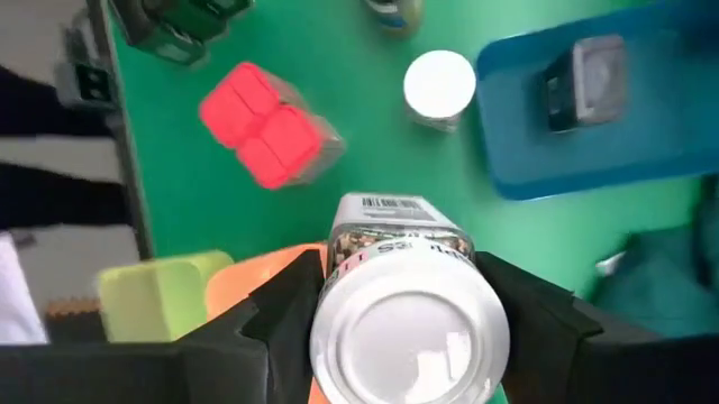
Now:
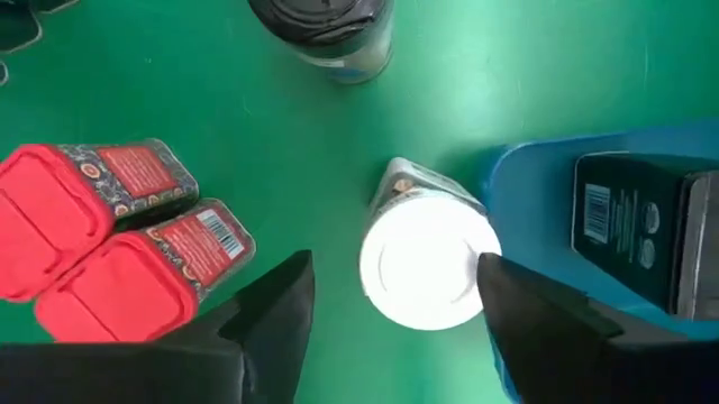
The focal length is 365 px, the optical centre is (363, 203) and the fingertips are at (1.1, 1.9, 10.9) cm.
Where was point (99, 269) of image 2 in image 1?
[275, 122]
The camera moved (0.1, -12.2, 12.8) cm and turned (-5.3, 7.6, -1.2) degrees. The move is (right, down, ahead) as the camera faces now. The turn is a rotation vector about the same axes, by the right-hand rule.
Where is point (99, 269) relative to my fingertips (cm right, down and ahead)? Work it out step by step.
Match in image 1: (275, 122)
Lens distortion: small
Corrected for the turn = (275, 122) rotated by (5.3, -7.6, 1.2) degrees = (221, 79)
Disparity in y = 79 - 269 = -190 px
Pixels from centre = 79 - 203 = -124 px
Depth = (focal length · move down - pixels from centre · move ahead) / disparity = (365 · (-12.2) - (-124) · 12.8) / (-190) = (-4453 - (-1587.2)) / (-190) = -2865.8 / (-190) = 15.1 cm
Right of the camera ≈ -11.1 cm
Down from the camera ≈ 2.8 cm
From the fingertips = (right, down, depth) - fingertips = (-11.1, 2.8, 15.1) - (1.1, 1.9, 10.9) = (-12.2, 0.9, 4.2) cm
Between the fingers? no
